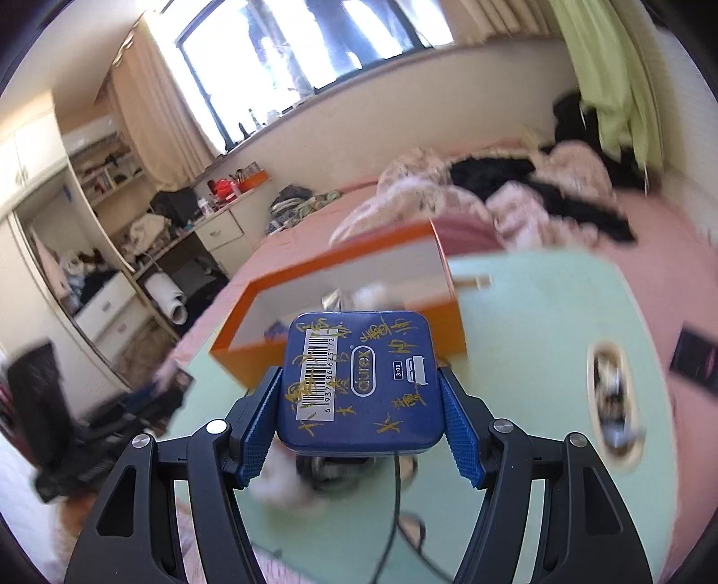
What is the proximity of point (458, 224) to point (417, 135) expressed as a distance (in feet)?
3.292

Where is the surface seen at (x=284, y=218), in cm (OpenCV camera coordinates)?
(-39.9, -47.1, 144.0)

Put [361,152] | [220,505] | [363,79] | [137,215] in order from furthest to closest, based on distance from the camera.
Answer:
[137,215] → [361,152] → [363,79] → [220,505]

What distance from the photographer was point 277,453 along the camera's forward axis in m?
0.165

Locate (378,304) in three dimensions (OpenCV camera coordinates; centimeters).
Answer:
(1.8, 0.1, 23.3)

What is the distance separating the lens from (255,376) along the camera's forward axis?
0.259m

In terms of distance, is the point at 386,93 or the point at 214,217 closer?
the point at 386,93

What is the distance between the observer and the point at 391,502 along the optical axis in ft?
0.469

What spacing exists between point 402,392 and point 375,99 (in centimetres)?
136.5

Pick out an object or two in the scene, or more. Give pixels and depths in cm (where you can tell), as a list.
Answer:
- black cable (397,494)
- blue square tin (359,387): 9.9 cm
- orange box (447,329): 19.6 cm

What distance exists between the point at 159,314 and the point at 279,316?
166.0cm

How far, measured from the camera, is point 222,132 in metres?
1.416

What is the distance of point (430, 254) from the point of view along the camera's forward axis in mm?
286

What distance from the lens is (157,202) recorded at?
159.1 centimetres

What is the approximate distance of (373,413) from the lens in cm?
9.3

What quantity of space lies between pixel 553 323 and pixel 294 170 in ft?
5.063

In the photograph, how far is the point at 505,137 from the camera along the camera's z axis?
37.85 inches

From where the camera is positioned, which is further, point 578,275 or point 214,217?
point 214,217
